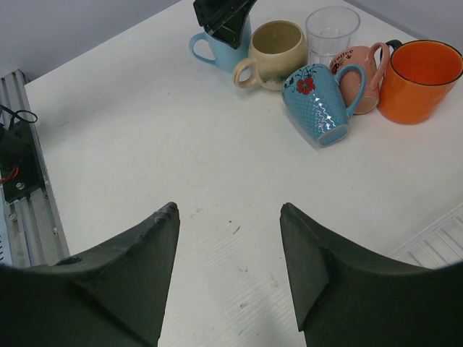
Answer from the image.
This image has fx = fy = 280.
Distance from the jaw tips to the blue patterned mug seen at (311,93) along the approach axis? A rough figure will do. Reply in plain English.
The gripper's remaining advance to be level with the blue patterned mug seen at (311,93) is 26 cm.
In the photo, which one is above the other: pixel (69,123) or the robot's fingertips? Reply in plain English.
In the photo, pixel (69,123) is above the robot's fingertips.
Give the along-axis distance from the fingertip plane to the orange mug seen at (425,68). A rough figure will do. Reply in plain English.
For the fingertips to be even with the orange mug seen at (425,68), the arm must advance 30 cm.
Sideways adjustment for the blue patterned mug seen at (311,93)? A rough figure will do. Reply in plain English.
I need to move sideways to line up with the blue patterned mug seen at (311,93), and the move is 11 cm to the right.
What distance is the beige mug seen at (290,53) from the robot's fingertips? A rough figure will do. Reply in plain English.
Measured at the fingertips, my distance to the beige mug seen at (290,53) is 36 cm.
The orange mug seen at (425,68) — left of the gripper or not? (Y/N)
N
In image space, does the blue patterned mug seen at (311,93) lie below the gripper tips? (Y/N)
N.
